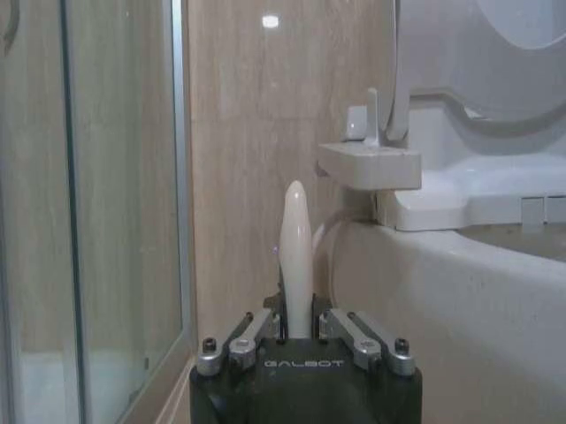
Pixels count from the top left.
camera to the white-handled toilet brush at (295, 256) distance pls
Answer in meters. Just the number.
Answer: 0.185
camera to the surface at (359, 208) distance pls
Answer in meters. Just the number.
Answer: 0.463
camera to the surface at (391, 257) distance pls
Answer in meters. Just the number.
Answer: 0.357
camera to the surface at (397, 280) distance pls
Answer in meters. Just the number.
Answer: 0.339
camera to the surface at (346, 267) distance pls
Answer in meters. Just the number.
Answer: 0.485
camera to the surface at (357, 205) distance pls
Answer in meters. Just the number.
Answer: 0.467
